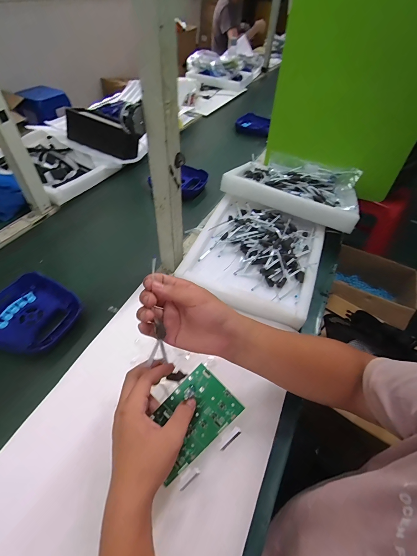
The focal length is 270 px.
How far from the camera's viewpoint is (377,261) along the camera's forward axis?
1.416m

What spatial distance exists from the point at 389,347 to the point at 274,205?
16.45 inches

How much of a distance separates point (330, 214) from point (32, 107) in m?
2.210

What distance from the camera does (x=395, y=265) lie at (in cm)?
139.6

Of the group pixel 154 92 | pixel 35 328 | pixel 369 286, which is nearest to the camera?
pixel 154 92

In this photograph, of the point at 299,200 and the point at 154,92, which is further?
the point at 299,200

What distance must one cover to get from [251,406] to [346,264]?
128.6 centimetres

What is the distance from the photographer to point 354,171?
2.634ft

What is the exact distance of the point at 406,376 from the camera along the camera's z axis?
0.337 m

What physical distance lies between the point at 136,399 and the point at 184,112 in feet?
3.926

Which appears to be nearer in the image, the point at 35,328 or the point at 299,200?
the point at 35,328

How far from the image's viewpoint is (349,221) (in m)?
0.653

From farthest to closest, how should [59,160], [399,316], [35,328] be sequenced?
1. [399,316]
2. [59,160]
3. [35,328]

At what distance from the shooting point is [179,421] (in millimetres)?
315

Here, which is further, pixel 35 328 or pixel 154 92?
pixel 35 328

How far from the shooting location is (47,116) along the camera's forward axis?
193.0 cm

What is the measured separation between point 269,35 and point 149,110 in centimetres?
189.6

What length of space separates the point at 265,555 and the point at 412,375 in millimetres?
347

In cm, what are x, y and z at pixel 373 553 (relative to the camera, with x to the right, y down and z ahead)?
(14.7, 24.7, 24.4)

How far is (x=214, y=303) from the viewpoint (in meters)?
0.355

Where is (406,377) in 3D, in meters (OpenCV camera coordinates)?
(0.243, 0.123, 0.335)

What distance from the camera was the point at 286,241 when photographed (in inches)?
25.42

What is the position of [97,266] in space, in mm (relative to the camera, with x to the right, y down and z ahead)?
(-334, -36, 823)
